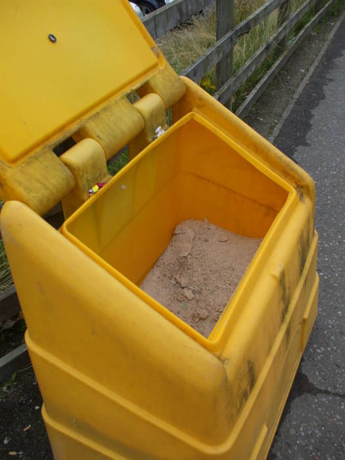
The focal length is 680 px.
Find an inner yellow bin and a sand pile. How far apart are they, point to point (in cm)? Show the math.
Inner yellow bin: at (176, 198), depth ≈ 264.1 cm
Sand pile: at (200, 271), depth ≈ 257.0 cm
Gap in the image plane ≈ 29.6 cm
Depth gap = 264.1 - 257.0 = 7.1 cm
Total distance = √(gap in the image plane² + depth gap²) = √(29.6² + 7.1²) = 30.4 cm
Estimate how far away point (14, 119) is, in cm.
188.8
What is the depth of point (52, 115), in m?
1.966
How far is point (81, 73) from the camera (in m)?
2.074
